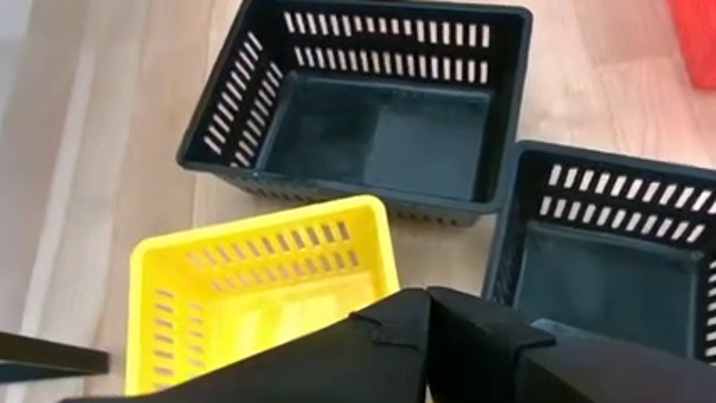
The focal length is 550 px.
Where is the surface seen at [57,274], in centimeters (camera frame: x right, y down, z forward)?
(-16.7, 4.1, 30.6)

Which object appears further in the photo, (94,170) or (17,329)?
(94,170)

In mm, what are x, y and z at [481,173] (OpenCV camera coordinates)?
(66, -15, 289)

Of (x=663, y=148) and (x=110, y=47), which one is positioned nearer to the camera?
(x=663, y=148)

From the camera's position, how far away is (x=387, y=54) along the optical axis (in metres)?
0.31

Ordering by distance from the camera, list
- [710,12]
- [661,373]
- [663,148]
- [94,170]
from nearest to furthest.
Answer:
[661,373]
[710,12]
[663,148]
[94,170]

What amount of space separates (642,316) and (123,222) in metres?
0.28

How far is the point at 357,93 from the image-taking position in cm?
32.7

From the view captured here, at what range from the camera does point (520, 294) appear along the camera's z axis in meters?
0.26

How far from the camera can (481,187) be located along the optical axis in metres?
0.28

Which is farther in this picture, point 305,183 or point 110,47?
point 110,47

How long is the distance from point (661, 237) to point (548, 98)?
3.90 inches

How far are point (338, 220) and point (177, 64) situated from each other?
189 millimetres

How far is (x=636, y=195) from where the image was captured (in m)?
0.24

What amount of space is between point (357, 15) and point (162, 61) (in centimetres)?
14.7

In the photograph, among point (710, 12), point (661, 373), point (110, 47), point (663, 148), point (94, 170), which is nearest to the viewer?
point (661, 373)

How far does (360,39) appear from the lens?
30.6cm

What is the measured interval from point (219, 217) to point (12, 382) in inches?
5.30

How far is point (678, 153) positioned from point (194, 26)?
30.8cm

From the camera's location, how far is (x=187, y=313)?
26.3 cm

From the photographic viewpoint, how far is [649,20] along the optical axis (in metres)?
0.32

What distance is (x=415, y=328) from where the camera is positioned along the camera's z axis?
0.07 m

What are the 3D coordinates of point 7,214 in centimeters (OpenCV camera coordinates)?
(-20.9, 0.8, 33.0)
